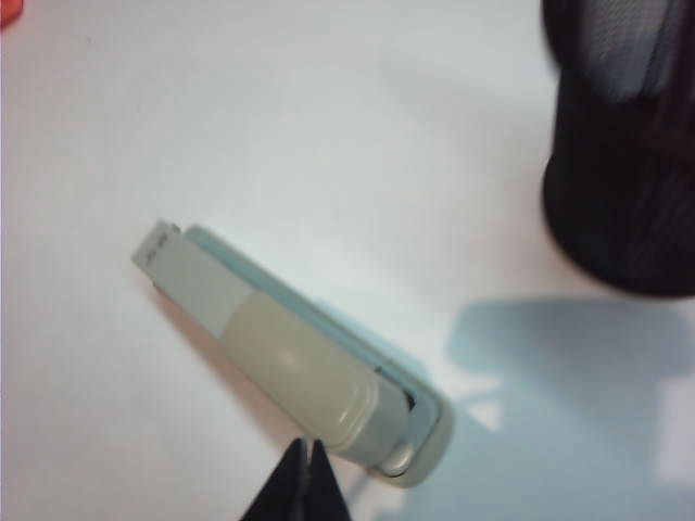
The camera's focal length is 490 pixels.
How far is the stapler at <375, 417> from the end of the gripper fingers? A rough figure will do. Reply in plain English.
It measures 6 cm.
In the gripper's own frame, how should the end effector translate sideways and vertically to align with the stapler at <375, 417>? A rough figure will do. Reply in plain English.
You'd move 1 cm to the right and 4 cm down.
